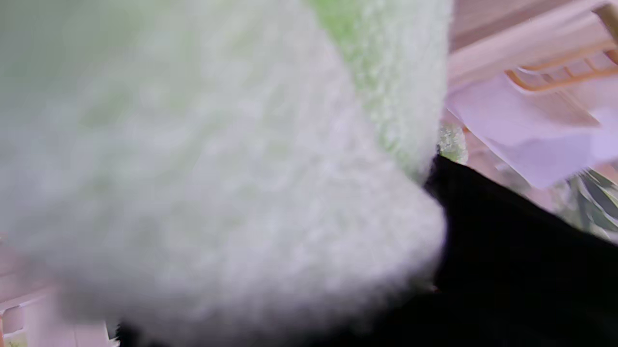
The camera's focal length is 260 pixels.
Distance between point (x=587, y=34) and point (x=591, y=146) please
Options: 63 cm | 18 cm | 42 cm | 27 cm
27 cm

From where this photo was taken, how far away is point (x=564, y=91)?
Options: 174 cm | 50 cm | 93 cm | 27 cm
50 cm

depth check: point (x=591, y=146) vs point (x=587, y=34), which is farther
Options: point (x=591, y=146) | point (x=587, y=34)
point (x=591, y=146)

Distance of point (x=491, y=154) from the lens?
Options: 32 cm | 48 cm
48 cm

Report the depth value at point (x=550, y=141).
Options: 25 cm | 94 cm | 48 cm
48 cm

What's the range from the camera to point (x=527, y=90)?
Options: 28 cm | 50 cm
50 cm

